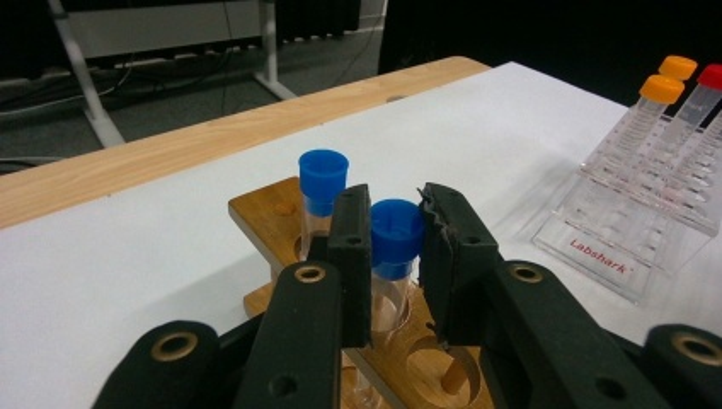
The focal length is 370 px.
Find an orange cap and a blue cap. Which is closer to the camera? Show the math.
Orange cap: at (663, 89), depth ~ 23.5 cm
Blue cap: at (397, 222), depth ~ 9.3 cm
Compare the depths: 9.3 < 23.5
Closer to the camera: blue cap
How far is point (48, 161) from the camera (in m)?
1.245
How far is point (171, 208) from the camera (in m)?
0.270
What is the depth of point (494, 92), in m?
0.502
